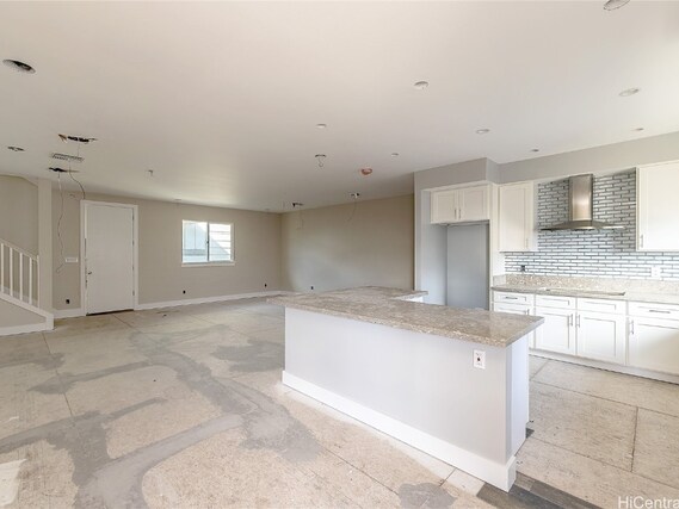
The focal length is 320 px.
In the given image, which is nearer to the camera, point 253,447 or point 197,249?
point 253,447

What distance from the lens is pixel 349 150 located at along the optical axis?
3991 millimetres

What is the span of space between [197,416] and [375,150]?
3376 millimetres

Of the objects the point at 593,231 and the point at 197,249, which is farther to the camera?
the point at 197,249

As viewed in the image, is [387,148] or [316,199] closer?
[387,148]

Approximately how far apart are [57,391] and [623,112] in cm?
591

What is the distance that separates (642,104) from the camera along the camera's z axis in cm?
276

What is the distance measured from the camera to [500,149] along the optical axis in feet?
12.9

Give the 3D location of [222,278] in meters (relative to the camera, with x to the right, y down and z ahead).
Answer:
(-3.26, 0.66, 8.89)

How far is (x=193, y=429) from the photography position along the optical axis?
2.47 meters

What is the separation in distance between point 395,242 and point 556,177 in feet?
11.9

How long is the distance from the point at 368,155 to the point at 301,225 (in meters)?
5.53

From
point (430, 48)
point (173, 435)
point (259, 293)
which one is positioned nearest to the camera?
point (430, 48)

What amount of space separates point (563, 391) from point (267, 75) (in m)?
3.84

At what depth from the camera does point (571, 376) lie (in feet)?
11.6

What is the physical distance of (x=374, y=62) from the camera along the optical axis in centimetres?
213

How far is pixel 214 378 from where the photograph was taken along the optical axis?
3446 millimetres

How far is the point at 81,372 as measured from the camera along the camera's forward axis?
11.8 ft

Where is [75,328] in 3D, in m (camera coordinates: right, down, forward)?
(-4.63, 1.30, 5.56)

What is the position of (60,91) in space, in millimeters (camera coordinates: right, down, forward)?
(-2181, -1276, 2472)

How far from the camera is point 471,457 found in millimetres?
2014

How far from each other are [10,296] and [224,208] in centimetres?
474

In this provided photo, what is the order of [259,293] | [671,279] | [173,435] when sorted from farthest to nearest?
[259,293] → [671,279] → [173,435]
